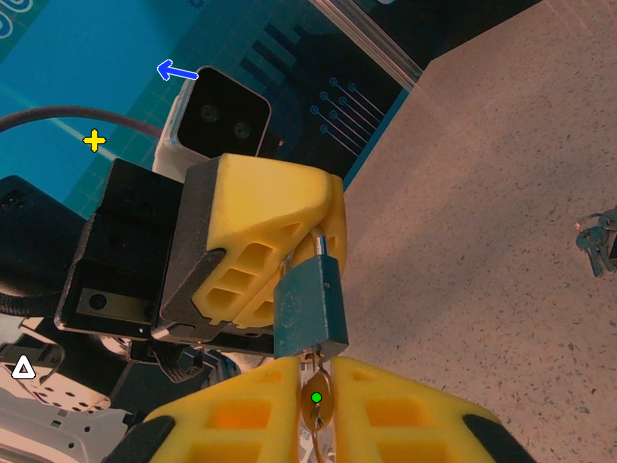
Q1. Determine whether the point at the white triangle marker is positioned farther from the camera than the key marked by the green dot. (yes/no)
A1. yes

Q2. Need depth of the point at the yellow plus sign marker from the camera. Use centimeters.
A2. 66.6

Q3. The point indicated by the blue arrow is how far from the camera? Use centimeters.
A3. 68.8

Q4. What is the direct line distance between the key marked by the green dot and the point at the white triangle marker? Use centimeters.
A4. 23.6

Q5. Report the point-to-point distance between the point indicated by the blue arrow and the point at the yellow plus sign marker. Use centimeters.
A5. 17.7

